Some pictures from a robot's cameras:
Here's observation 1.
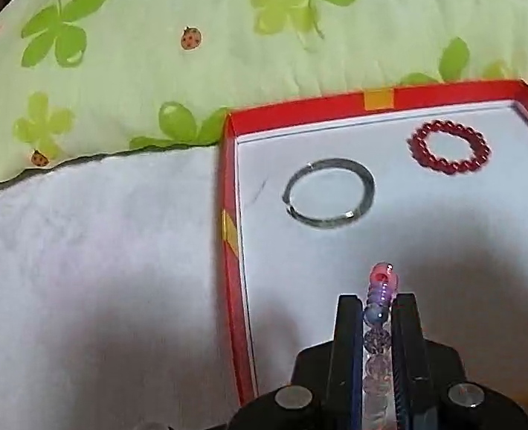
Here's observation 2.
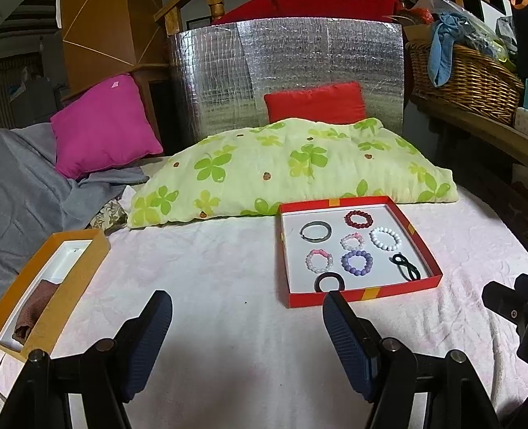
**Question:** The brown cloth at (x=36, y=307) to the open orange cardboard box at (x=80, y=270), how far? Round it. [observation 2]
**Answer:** 13 centimetres.

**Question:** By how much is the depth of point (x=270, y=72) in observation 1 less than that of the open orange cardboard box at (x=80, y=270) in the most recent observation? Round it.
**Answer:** 6 centimetres.

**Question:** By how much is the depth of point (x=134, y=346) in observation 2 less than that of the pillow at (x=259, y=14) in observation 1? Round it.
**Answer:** 29 centimetres.

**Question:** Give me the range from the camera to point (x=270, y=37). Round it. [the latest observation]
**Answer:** 87 centimetres.

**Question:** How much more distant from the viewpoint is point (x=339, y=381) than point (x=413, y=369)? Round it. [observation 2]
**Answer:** 19 centimetres.

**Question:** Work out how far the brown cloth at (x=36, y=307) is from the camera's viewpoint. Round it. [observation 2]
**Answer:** 32 centimetres.

